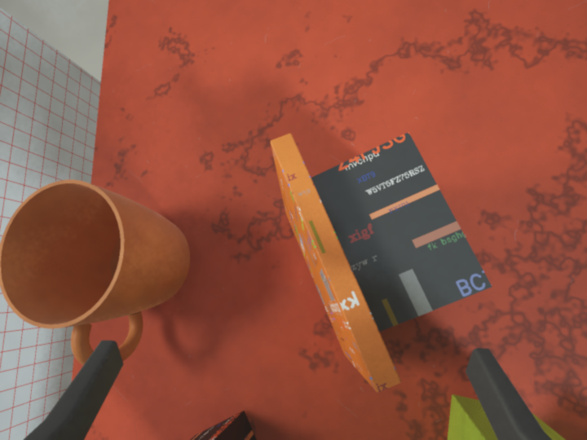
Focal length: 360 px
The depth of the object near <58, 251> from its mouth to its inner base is 91 mm.
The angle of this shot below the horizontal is 74°.
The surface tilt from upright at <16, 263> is 0°.
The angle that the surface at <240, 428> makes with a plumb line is 0°.
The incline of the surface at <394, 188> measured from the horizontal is 0°.
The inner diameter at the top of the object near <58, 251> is 87 mm.
